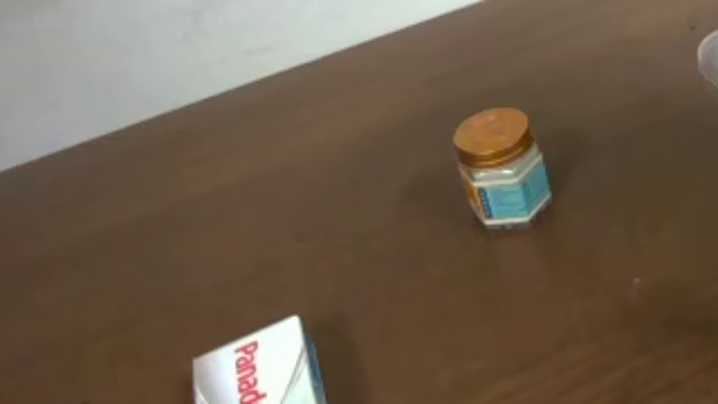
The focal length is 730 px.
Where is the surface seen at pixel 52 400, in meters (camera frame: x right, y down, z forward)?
(-0.151, 0.100, 0.394)

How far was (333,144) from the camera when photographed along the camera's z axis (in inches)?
19.90

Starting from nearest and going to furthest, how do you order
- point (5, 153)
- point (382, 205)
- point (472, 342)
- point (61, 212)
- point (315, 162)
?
point (472, 342) → point (382, 205) → point (315, 162) → point (61, 212) → point (5, 153)

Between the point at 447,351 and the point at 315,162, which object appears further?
the point at 315,162

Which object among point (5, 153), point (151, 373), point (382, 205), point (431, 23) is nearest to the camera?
point (151, 373)

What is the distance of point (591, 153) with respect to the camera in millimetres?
398

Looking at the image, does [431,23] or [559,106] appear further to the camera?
[431,23]

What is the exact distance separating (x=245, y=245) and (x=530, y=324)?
192mm

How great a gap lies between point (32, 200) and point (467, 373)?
1.341 ft

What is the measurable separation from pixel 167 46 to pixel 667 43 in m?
0.390

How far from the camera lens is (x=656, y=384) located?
0.272 meters

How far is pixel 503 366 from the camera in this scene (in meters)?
0.306

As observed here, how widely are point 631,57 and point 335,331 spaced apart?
269mm

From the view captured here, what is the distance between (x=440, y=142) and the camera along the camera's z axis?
1.509 ft

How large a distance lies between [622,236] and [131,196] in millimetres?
351

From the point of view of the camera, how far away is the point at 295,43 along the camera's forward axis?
2.044 ft

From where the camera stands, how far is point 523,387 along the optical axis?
295mm

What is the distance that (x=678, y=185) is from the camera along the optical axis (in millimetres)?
353

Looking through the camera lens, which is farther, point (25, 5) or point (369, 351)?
point (25, 5)

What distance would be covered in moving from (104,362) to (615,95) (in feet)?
1.073

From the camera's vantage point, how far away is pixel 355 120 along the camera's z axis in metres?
0.521

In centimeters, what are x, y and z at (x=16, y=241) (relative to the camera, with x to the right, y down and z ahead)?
(-23.4, 2.7, 54.5)

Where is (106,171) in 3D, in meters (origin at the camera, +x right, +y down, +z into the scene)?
(-0.188, -0.024, 0.587)
